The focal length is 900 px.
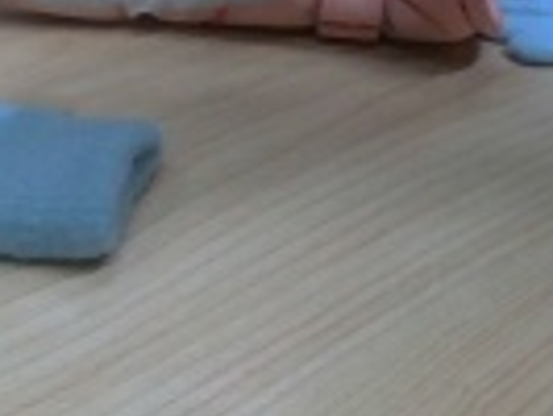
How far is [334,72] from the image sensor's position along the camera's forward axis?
12.33 inches

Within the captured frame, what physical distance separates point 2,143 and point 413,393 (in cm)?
12.1

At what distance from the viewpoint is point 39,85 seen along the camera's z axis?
11.21 inches

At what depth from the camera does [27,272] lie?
0.205 metres

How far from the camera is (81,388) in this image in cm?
17.6

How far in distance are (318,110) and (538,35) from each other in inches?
4.09

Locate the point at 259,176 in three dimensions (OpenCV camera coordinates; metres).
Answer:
(-0.005, -0.009, 0.251)

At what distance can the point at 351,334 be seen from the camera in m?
0.200

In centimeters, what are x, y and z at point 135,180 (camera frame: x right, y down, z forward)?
(-3.7, -0.7, 23.0)

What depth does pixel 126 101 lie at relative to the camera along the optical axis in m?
0.281

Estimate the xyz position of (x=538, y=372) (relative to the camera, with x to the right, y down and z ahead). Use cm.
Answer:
(5.4, 3.4, 19.7)

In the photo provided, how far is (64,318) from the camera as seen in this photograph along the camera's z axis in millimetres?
194

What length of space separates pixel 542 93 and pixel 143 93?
0.441 ft

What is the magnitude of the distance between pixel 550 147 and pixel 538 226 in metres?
0.046

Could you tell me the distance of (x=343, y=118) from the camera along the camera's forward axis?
28.4 cm

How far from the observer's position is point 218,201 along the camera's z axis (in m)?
0.238
